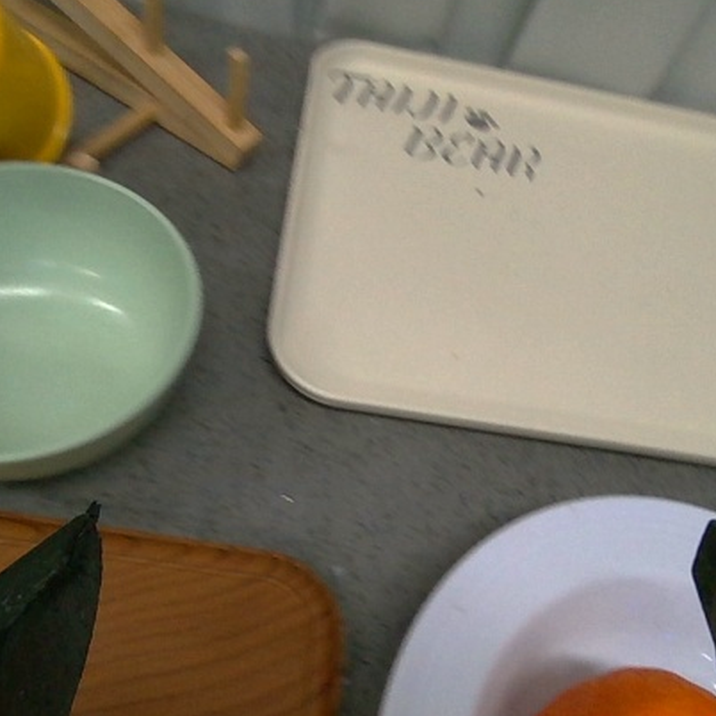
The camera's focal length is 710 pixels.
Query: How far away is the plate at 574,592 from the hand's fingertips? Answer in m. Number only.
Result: 0.193
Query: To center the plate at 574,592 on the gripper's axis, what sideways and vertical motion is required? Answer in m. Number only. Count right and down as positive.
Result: 0.084, 0.125
